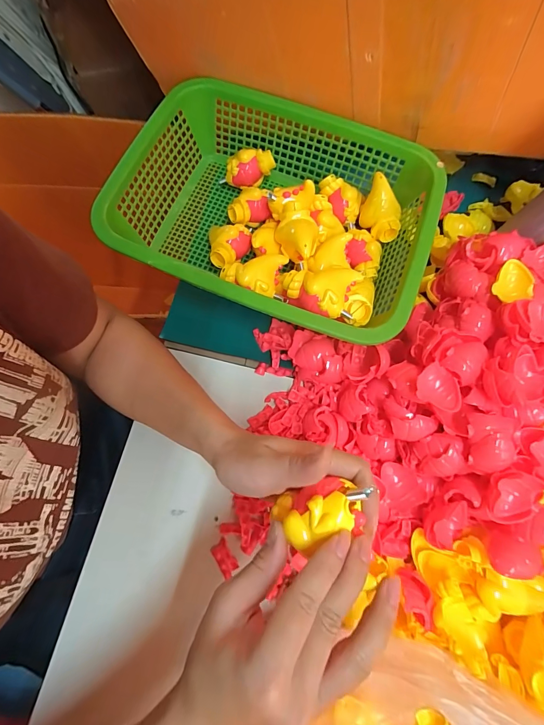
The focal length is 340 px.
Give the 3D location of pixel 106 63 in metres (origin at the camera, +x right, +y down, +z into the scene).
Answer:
(-0.291, -0.527, 0.536)

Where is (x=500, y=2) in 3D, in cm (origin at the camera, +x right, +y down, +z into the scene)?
(18.5, -29.4, 25.2)

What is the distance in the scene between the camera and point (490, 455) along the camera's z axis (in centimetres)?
30.2

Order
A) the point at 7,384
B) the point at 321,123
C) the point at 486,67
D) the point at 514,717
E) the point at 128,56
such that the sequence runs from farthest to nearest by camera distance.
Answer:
the point at 128,56 > the point at 321,123 > the point at 486,67 > the point at 514,717 > the point at 7,384

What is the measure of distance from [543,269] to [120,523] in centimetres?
52.1

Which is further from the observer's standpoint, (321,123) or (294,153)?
(294,153)

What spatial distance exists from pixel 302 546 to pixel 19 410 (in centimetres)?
22.7

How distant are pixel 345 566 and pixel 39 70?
37.08 inches

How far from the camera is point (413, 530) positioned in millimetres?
350

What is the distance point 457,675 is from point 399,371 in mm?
236

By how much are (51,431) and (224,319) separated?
0.709 ft

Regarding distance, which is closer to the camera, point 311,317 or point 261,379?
point 311,317

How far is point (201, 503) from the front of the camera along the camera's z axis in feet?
1.222

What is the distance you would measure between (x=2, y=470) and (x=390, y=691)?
0.328m

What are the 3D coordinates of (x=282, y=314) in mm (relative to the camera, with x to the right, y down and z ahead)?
(10, -51, 334)

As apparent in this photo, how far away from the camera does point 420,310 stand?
398 millimetres

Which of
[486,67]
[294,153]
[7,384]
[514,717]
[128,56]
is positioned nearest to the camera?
[7,384]

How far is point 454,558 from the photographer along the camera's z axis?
13.36 inches

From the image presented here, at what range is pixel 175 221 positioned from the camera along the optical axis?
17.60 inches

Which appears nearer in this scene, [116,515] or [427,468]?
[427,468]

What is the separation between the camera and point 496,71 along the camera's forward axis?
12.19 inches

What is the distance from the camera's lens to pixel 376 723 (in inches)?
10.38

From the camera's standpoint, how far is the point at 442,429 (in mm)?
328
